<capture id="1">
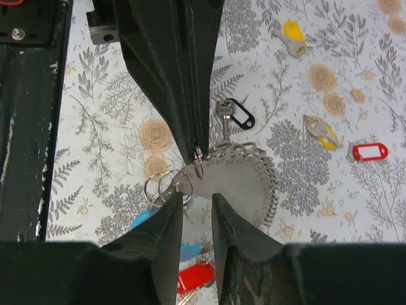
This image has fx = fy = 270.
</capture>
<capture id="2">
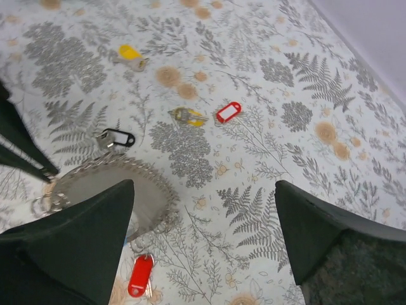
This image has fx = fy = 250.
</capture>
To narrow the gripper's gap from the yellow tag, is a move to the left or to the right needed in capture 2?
Left
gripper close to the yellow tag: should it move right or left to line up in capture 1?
Right
